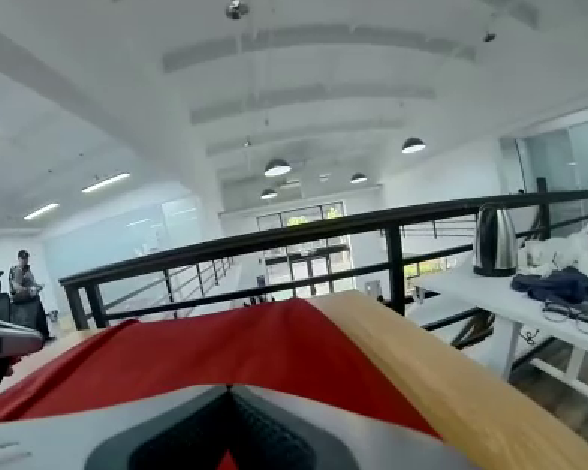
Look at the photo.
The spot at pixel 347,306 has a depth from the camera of 0.7 metres.
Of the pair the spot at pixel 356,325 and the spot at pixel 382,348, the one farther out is the spot at pixel 356,325.
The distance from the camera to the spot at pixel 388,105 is 5.3 metres.
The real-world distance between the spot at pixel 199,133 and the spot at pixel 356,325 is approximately 5.4 metres.
